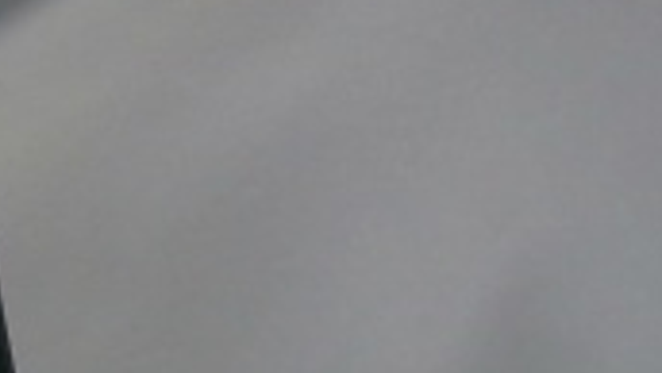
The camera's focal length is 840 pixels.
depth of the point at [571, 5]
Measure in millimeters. 210 mm
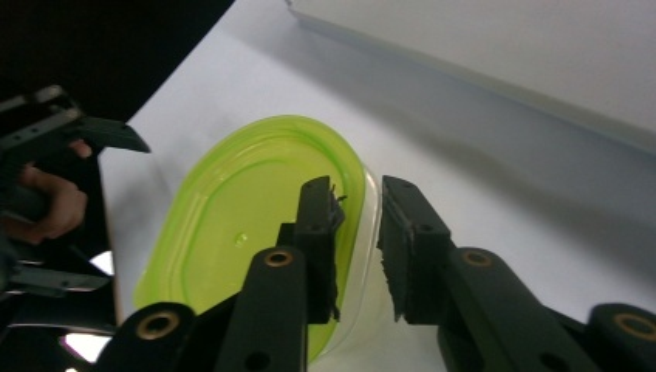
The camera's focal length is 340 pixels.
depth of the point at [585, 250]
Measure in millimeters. 118 mm
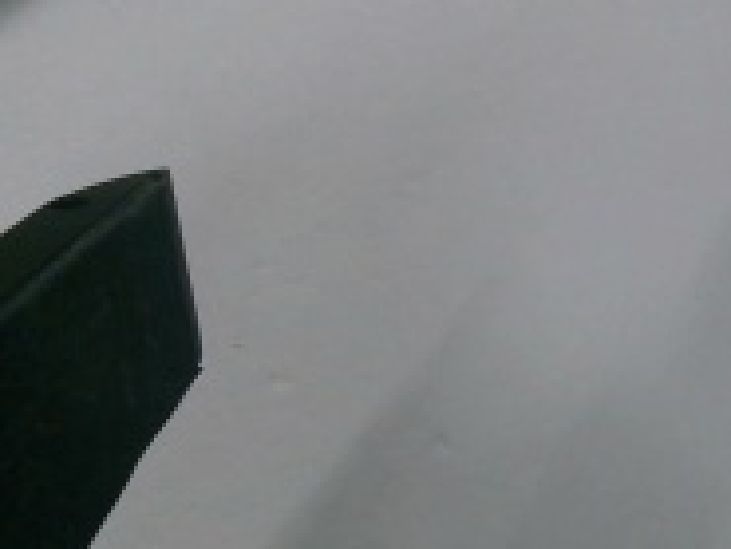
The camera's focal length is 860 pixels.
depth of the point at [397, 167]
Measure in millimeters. 158 mm
